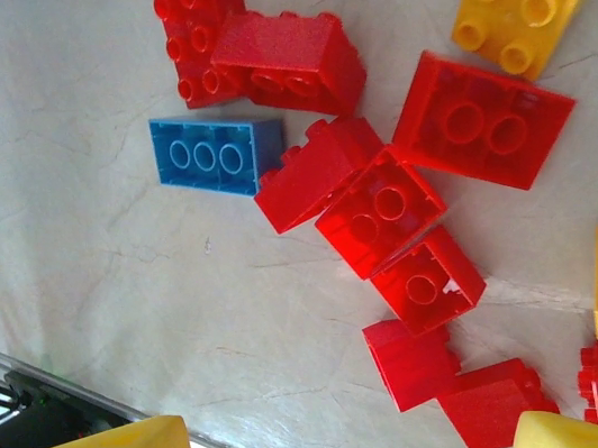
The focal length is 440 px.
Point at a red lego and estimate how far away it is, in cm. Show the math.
Position in the image: (472, 122)
Edge pixels: (405, 103), (550, 148)
Span in the image = √((550 − 405)² + (148 − 103)²) = 152 px
Real span ≈ 5.0 cm
Depth = focal length × real span / span in the image = 440 × 5.0 / 152 = 14.5 cm
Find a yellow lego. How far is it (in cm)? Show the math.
Position in the image: (517, 34)
Edge pixels: (454, 40), (559, 40)
Span in the image = 559 − 454 = 105 px
Real span ≈ 3.1 cm
Depth = focal length × real span / span in the image = 440 × 3.1 / 105 = 13.0 cm
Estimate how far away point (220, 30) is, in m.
0.162
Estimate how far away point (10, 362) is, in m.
0.490
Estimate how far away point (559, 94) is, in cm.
14.4
